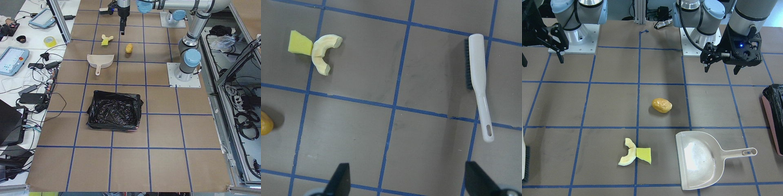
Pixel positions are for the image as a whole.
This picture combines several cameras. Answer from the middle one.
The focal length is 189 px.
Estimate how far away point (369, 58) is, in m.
0.530
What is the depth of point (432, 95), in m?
0.538
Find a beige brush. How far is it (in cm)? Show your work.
Position in the image: (479, 82)
Edge pixels: (474, 34), (486, 142)
Apparent size = √((486 - 474)² + (142 - 34)²) = 109 px
Physical size ≈ 27.7 cm
Depth = focal length · physical size / apparent size = 189 · 27.7 / 109 = 48.0 cm
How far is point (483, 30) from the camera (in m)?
0.538
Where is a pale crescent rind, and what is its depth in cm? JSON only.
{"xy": [324, 51], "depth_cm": 51.0}
